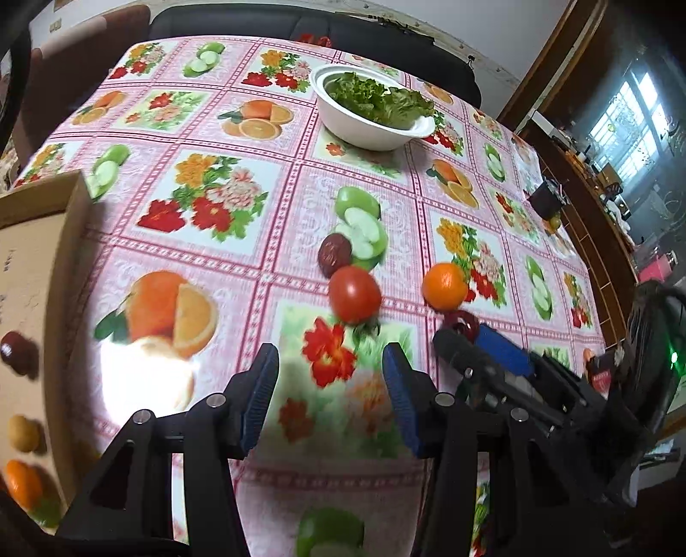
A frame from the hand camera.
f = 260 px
Comparing the spot at pixel column 442, row 177 with the spot at pixel column 504, row 107, the object at greater depth is the spot at pixel column 504, row 107.
The camera's distance to the spot at pixel column 305, row 208 comes out to 20 cm.
The direct distance between the spot at pixel column 490, row 200 and the spot at pixel column 335, row 271 works out to 28 cm.
